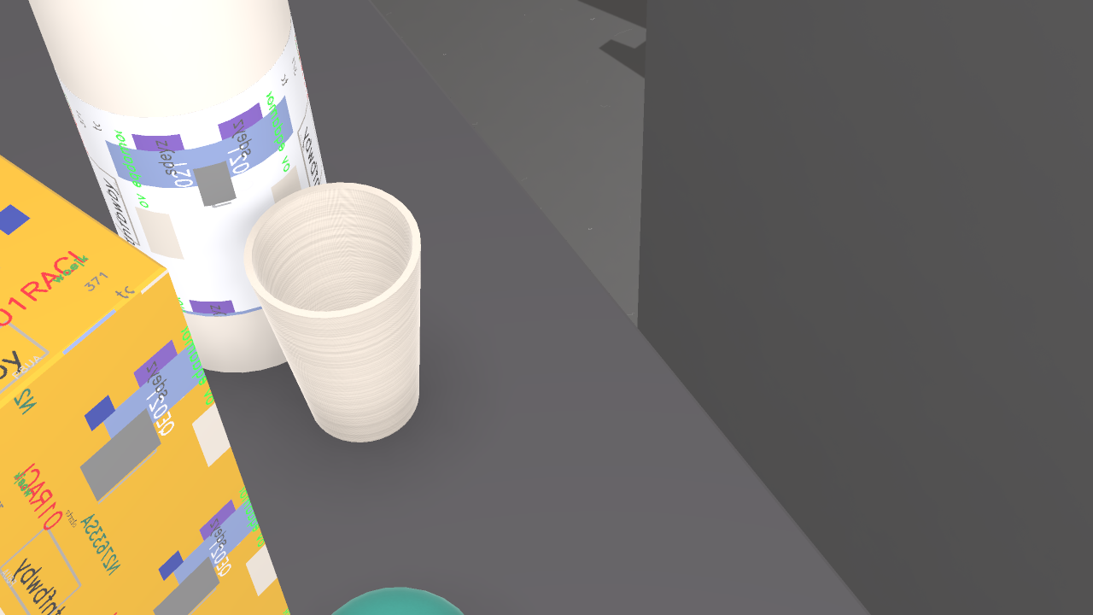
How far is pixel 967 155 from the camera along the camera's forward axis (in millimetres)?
976

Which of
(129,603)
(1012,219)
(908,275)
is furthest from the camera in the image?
(908,275)

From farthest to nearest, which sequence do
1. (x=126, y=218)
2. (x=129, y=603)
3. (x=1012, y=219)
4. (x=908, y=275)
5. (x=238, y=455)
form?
(x=908, y=275) > (x=1012, y=219) > (x=238, y=455) > (x=126, y=218) > (x=129, y=603)

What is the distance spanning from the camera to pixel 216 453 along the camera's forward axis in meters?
0.353

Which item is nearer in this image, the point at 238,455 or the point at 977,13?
the point at 238,455

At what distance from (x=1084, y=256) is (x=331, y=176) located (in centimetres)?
46.8

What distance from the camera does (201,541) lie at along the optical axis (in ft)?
1.203

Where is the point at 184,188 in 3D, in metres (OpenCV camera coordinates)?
(-0.135, -0.044, 0.565)

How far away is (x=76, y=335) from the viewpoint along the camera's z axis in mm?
294

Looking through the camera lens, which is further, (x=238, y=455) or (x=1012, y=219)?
(x=1012, y=219)

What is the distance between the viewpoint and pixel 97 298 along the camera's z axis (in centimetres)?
29.9

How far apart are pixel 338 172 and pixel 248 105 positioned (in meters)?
0.181

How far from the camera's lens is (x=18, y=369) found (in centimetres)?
28.9

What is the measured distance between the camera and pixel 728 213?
52.02 inches

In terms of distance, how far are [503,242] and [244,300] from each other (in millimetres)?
133

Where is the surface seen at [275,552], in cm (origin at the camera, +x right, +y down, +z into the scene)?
(-10.8, 9.7, 60.4)

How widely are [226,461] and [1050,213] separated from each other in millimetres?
692

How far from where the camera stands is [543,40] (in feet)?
6.629

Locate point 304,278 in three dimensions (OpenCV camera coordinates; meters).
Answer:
(-0.098, -0.012, 0.615)

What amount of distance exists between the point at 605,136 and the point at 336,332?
137.6cm

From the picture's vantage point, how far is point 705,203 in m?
1.353

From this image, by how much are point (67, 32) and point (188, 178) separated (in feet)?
0.239

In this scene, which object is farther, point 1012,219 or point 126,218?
point 1012,219
